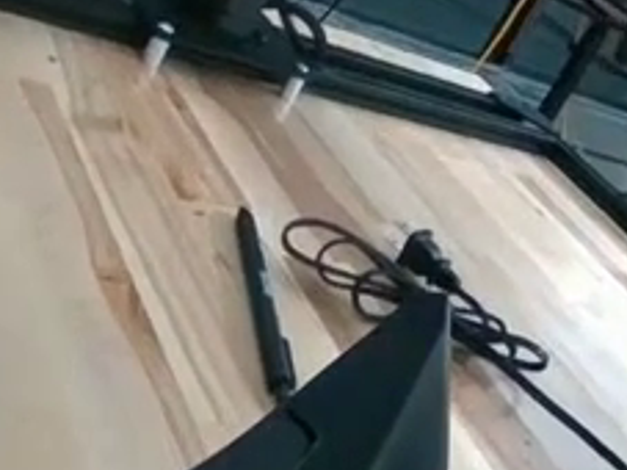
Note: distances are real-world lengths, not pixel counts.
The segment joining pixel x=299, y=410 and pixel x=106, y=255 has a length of 342 millimetres.
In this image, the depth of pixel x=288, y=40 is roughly 681 millimetres.
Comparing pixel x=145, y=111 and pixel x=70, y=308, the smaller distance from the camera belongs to pixel x=70, y=308.
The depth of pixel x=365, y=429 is 71 millimetres.
